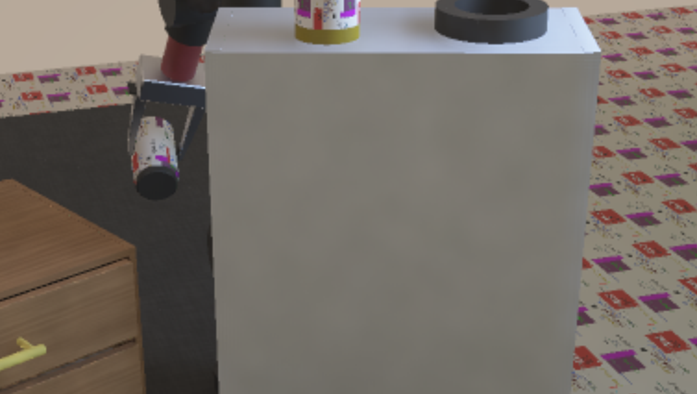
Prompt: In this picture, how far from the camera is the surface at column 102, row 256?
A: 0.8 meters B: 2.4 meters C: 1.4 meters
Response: C

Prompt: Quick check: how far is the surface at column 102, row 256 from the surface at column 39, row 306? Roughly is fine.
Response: 0.1 meters.

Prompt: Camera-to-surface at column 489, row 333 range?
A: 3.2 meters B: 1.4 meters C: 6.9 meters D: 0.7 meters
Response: B

